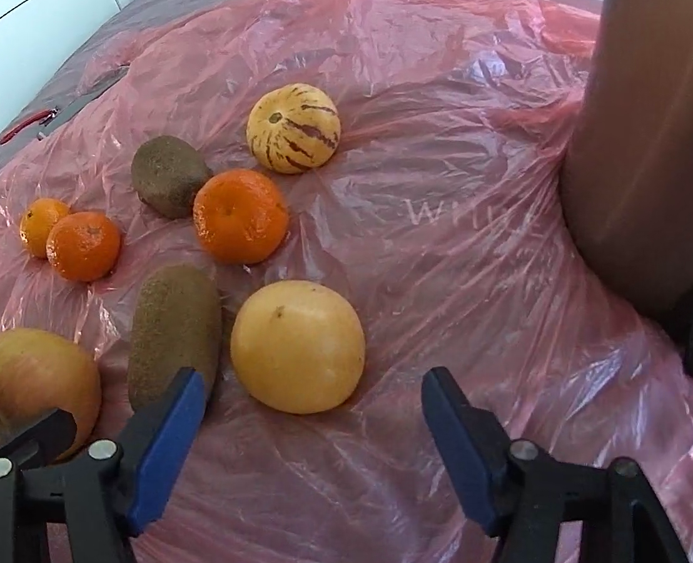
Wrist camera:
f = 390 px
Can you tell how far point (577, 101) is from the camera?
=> Approximately 7.6 in.
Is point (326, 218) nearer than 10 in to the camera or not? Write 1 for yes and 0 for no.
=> 1
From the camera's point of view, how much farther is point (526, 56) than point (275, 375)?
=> Approximately 3.5 in.
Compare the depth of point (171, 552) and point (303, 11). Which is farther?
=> Point (303, 11).
